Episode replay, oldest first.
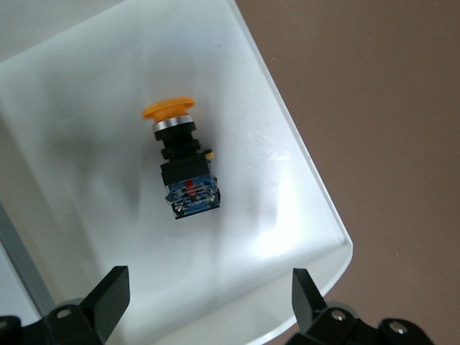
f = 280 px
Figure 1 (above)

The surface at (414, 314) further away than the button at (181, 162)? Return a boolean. true
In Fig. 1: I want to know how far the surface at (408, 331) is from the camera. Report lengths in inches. 3.7in
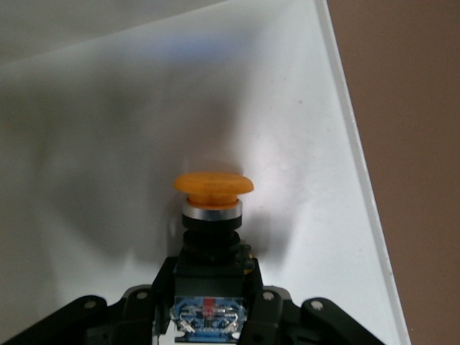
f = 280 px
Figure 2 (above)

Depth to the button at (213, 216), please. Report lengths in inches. 4.9in
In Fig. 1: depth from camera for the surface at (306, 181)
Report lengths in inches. 8.8in
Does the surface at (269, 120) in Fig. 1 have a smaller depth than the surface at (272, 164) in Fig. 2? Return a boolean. false
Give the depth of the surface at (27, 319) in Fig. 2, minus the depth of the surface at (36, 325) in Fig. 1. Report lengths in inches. 2.0in
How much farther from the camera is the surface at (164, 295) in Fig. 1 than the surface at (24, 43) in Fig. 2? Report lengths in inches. 3.2in
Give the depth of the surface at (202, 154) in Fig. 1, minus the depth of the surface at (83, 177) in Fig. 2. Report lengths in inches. 1.6in
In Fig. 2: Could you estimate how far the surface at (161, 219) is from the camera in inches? 6.1in
